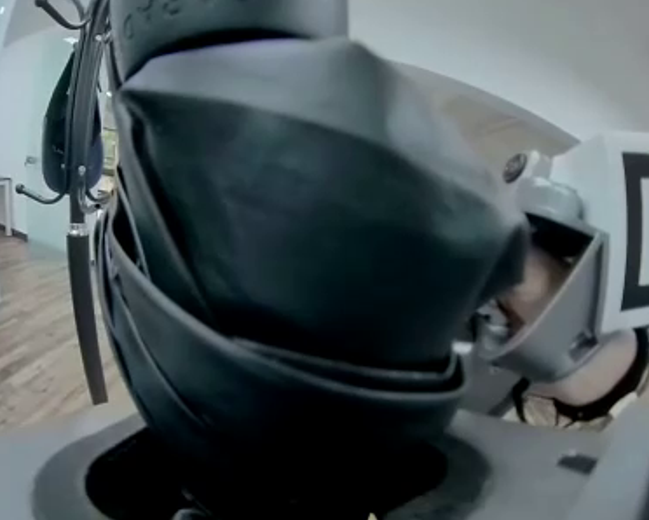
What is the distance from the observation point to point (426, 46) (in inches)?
65.51

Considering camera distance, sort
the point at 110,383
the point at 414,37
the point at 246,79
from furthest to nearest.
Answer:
the point at 414,37 → the point at 110,383 → the point at 246,79

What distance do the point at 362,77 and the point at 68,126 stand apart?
0.566 meters

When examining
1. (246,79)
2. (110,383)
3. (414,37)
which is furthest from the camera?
(414,37)

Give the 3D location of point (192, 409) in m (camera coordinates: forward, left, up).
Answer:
(0.055, 0.032, -0.038)

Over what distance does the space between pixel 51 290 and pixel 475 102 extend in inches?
152.30

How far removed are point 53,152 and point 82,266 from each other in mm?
237

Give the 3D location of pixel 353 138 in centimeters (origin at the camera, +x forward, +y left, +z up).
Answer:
(4.8, -0.6, 2.3)

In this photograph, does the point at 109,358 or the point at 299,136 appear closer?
the point at 299,136

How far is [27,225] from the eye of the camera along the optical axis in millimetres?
1766

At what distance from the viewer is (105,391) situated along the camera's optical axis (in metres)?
0.526

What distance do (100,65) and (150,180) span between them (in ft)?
1.871

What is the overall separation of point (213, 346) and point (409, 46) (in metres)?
2.381

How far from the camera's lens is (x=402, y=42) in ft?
5.443

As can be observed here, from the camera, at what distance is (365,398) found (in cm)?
5.6

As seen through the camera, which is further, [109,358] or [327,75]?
[109,358]

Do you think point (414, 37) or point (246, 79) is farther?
point (414, 37)

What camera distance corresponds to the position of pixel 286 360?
0.053 m

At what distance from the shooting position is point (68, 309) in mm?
1339

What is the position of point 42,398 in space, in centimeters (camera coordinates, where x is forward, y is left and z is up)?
(72.7, 132.3, -70.0)

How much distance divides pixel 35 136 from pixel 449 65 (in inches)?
143.14

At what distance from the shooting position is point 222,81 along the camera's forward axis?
0.141 feet

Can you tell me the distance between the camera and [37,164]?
1538 mm
